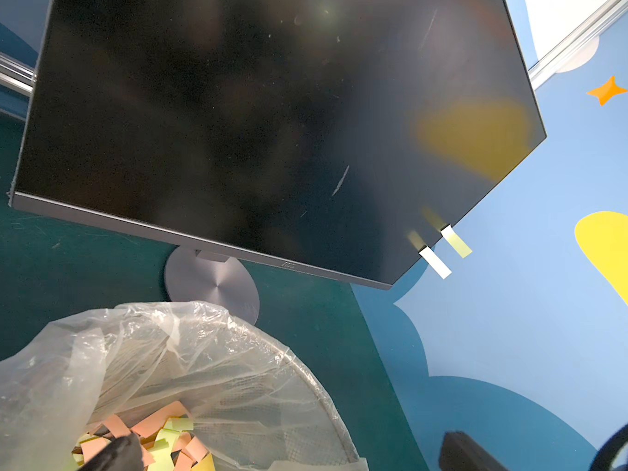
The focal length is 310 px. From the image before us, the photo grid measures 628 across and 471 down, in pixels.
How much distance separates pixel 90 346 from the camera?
14.3cm

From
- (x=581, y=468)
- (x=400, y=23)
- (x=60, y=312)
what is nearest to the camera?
(x=400, y=23)

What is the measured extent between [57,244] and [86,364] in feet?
1.207

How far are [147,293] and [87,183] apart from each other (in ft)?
0.826

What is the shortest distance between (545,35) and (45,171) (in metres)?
0.935

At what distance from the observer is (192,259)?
53.9 cm

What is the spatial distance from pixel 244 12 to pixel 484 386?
2.741 feet

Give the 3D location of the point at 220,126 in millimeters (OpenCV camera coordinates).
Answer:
(-83, -86, 271)

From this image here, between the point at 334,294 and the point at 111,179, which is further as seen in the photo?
the point at 334,294

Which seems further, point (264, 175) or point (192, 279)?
point (192, 279)

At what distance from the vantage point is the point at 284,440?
0.242 metres

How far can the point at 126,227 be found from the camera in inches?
11.44

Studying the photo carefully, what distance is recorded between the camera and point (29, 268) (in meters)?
0.366

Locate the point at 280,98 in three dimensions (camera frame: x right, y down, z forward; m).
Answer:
(-0.031, -0.111, 0.281)

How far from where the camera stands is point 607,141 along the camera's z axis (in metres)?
0.705

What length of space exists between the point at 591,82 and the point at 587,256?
360 millimetres

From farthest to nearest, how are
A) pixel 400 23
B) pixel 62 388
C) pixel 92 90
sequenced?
pixel 400 23 > pixel 92 90 > pixel 62 388

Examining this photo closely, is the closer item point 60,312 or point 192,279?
point 60,312

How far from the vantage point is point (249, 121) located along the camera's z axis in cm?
28.0

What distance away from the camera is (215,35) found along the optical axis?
8.97 inches

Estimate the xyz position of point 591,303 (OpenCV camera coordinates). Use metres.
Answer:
(0.554, 0.130, 0.656)

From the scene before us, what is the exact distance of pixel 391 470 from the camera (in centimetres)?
62.2

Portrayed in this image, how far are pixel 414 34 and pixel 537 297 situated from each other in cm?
65.0
